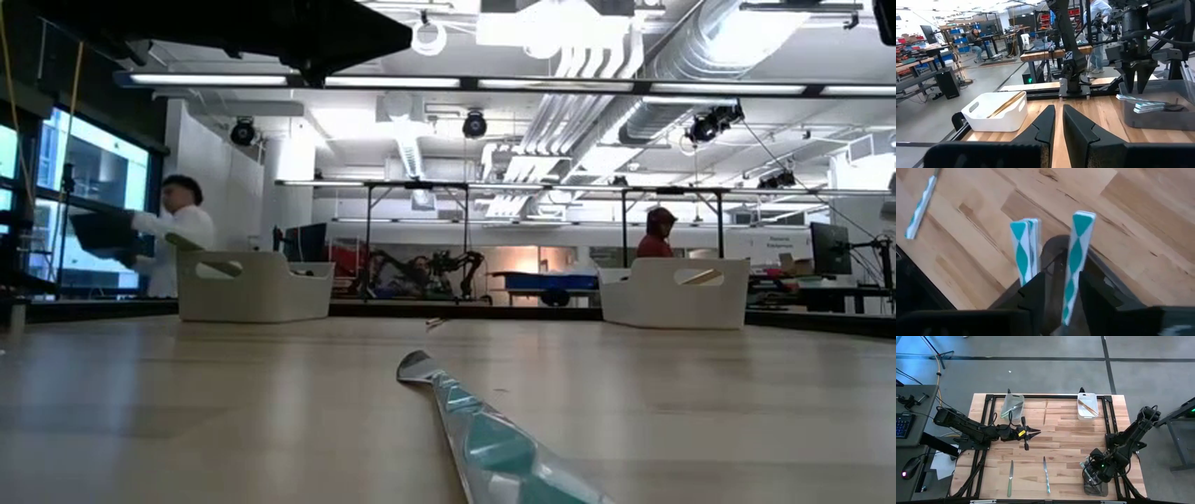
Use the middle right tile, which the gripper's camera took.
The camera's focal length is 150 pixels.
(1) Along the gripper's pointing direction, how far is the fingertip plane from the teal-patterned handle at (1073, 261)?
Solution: About 10mm.
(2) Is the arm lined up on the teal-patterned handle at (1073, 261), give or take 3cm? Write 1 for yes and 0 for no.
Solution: 1
